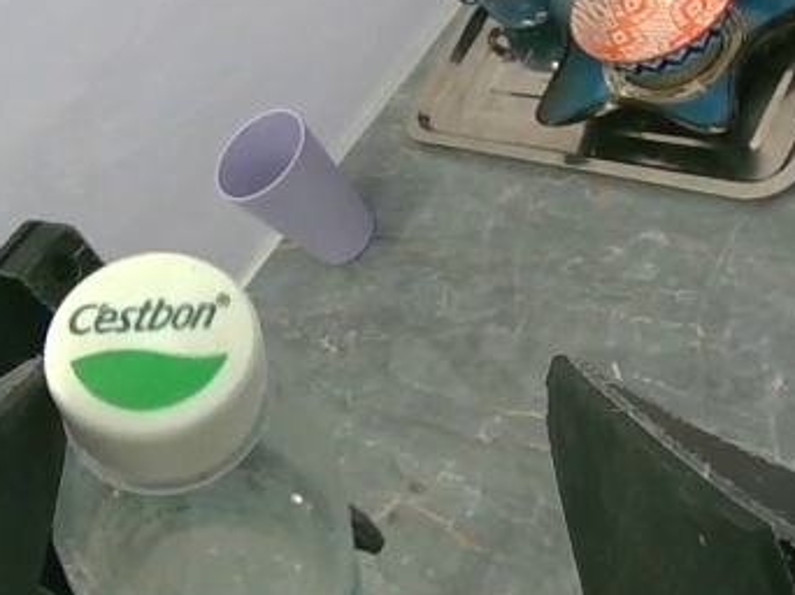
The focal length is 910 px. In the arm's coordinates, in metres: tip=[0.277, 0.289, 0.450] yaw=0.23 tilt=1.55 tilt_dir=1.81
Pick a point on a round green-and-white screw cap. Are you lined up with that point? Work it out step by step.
Round green-and-white screw cap: at (156, 366)
Going straight down, the gripper lands at: (309, 377)
Offset right in the picture ≈ -0.008 m
Offset up in the picture ≈ -0.009 m
Picture right, in the arm's axes = (cos(yaw), sin(yaw)) = (cos(0.23), sin(0.23)) = (0.974, 0.228)
Picture up, in the arm's axes = (-sin(yaw), cos(yaw)) = (-0.228, 0.974)
Move = offset right * picture right + offset up * picture up = -0.008 * (0.974, 0.228) + (-0.009) * (-0.228, 0.974) = (-0.006, -0.011) m
Target = tip + move = (0.277, 0.289) + (-0.006, -0.011) = (0.271, 0.278) m
Length of the move = sqrt((-0.006)^2 + (-0.011)^2) = 0.013 m
Lined up (within 0.02 m)? 0.013 < 0.02, so yes
